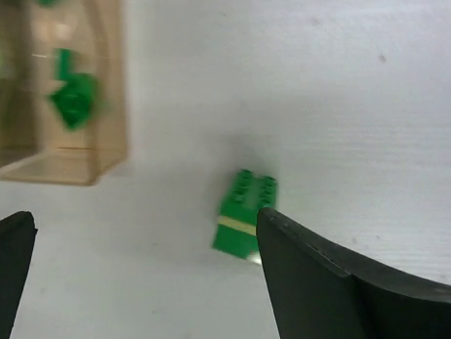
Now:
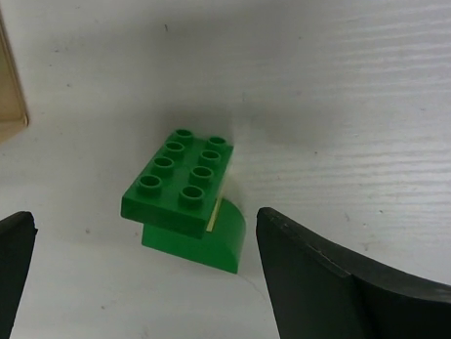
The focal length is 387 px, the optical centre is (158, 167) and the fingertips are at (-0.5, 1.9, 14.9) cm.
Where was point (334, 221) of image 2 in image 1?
[343, 241]
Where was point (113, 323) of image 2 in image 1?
[160, 328]
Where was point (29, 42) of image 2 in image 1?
[143, 103]
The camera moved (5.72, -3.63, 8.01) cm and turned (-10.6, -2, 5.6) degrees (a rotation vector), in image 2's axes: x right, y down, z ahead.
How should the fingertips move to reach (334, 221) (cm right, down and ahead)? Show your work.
Same point in image 1: (343, 241)
Lens distortion: small
With the camera's turn undone = (343, 241) rotated by (10.6, 2, -5.6) degrees = (360, 150)
Disparity in y = 150 - 221 = -71 px
Pixels from centre = 150 - 167 = -17 px
Depth = (focal length · move down - pixels from centre · move ahead) / disparity = (387 · (-3.63) - (-17) · 8.01) / (-71) = (-1404.81 - (-136.17)) / (-71) = -1268.64 / (-71) = 17.9 cm
Right of the camera = (x - centre x) · depth / focal length = (334 - 158) · 17.9 / 387 = 8.1 cm
Down from the camera = (y - centre y) · depth / focal length = (221 - 167) · 17.9 / 387 = 2.5 cm
Offset = (right, down, depth) - fingertips = (8.1, 2.5, 17.9) - (-0.5, 1.9, 14.9) = (8.6, 0.6, 3.0) cm
If I closed now, would that point be between the fingertips? no
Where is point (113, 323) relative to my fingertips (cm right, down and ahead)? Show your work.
Same point in image 1: (160, 328)
Lens distortion: small
With the camera's turn undone = (160, 328) rotated by (10.6, 2, -5.6) degrees = (185, 248)
Disparity in y = 248 - 323 = -75 px
Pixels from centre = 248 - 167 = 81 px
Depth = (focal length · move down - pixels from centre · move ahead) / disparity = (387 · (-3.63) - 81 · 8.01) / (-75) = (-1404.81 - 648.81) / (-75) = -2053.62 / (-75) = 27.4 cm
Right of the camera = (x - centre x) · depth / focal length = (113 - 158) · 27.4 / 387 = -3.2 cm
Down from the camera = (y - centre y) · depth / focal length = (323 - 167) · 27.4 / 387 = 11.0 cm
Offset = (right, down, depth) - fingertips = (-3.2, 11.0, 27.4) - (-0.5, 1.9, 14.9) = (-2.7, 9.1, 12.5) cm
If I closed now, would that point be between the fingertips? no
